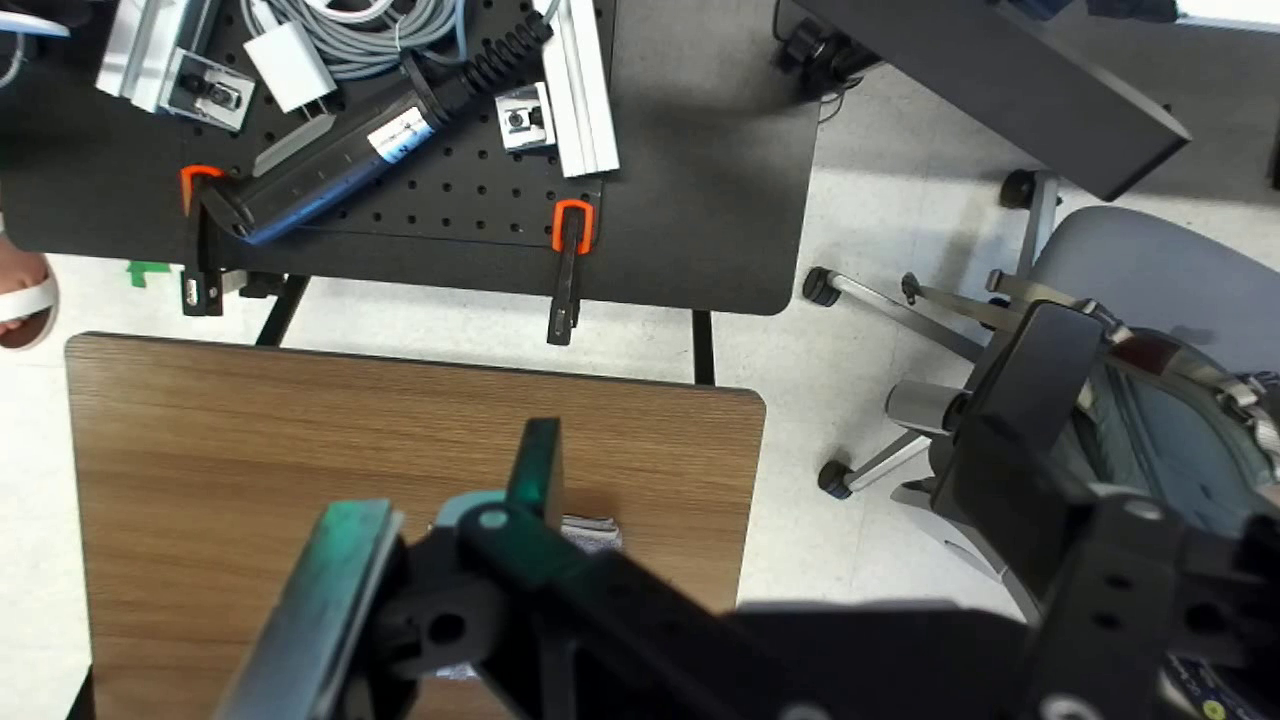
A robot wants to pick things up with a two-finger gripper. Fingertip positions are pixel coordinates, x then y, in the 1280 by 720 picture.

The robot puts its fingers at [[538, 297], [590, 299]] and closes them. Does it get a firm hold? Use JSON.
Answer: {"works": true}

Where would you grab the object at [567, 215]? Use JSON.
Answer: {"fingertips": [[547, 264], [589, 270]]}

